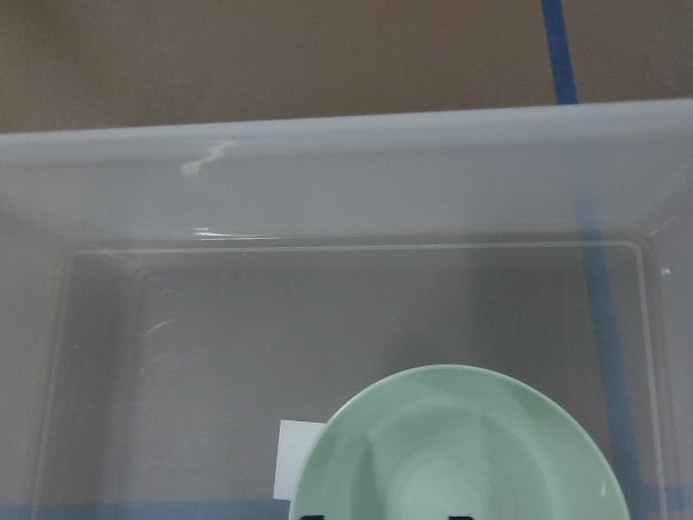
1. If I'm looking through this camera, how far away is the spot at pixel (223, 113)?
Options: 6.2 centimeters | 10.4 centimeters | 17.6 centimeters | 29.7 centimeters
29.7 centimeters
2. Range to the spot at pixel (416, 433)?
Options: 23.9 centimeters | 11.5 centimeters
23.9 centimeters
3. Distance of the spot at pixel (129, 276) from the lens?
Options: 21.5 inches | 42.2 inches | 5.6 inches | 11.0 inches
11.0 inches
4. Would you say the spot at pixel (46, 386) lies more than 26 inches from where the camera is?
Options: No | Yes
No
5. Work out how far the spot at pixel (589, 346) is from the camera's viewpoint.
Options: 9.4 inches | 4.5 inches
9.4 inches
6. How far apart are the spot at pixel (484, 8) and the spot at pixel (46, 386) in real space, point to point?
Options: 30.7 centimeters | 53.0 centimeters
30.7 centimeters
